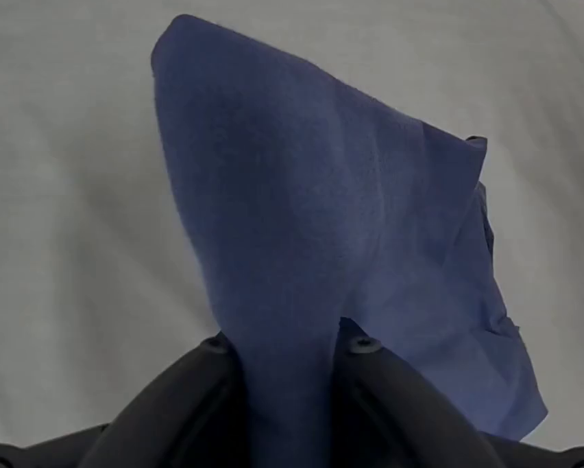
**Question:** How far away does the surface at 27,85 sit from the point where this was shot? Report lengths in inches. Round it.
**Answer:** About 9 in

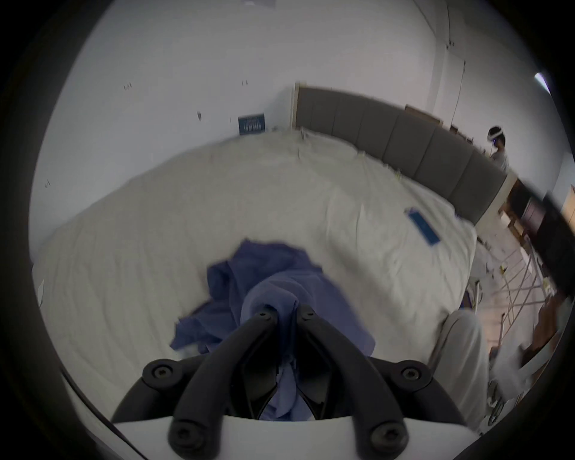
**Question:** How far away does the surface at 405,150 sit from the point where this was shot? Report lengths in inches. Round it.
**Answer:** About 20 in

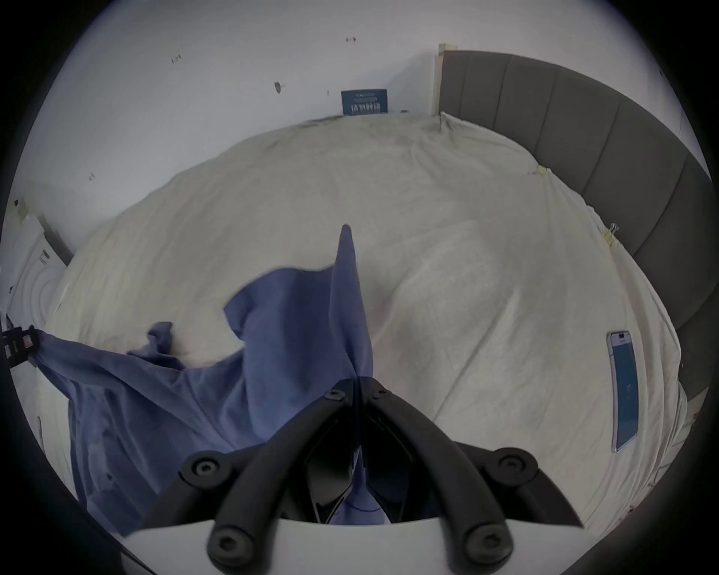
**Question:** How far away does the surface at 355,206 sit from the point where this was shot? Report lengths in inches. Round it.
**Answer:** About 10 in

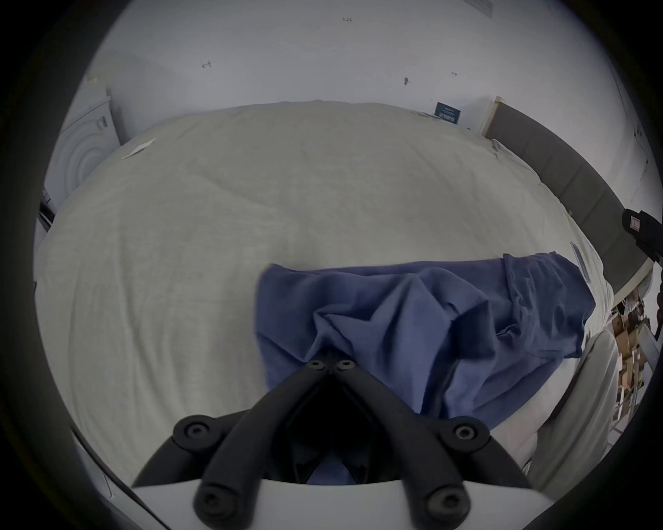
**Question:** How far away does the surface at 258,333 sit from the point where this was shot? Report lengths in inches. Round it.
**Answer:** About 5 in

